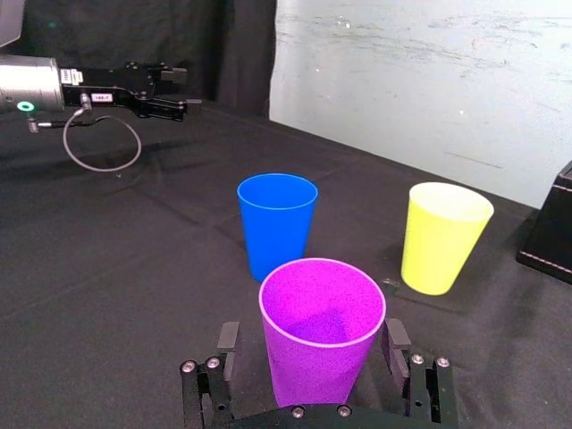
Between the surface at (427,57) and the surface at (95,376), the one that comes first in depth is the surface at (95,376).
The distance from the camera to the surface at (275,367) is 0.18 meters.
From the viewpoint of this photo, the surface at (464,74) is 0.69 meters away.
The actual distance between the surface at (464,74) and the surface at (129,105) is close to 0.62 meters.
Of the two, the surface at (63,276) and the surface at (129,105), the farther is the surface at (129,105).
